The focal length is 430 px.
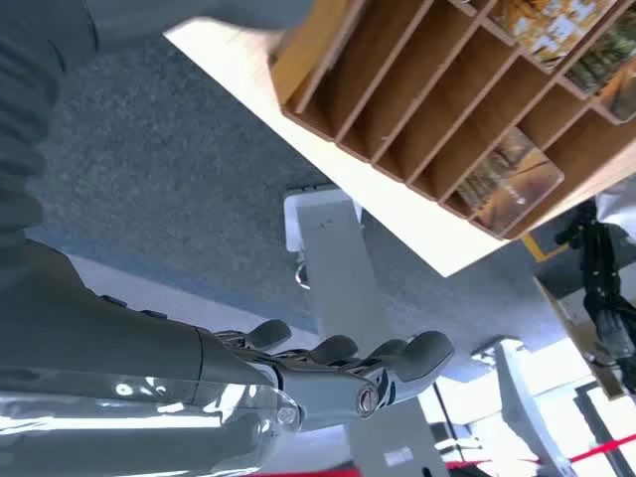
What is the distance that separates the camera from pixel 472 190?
0.25 metres

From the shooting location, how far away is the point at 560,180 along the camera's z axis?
0.695 feet

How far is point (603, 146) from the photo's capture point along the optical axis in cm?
21.1

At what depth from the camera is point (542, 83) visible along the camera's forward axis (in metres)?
0.20

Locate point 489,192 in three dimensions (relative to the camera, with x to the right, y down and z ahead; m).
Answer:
(0.098, -0.026, 0.240)

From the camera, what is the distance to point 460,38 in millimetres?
193

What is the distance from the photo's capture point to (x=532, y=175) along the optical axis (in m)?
0.22

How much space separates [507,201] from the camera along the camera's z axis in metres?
0.23

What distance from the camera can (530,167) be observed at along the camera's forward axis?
221mm

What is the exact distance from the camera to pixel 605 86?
0.622 ft
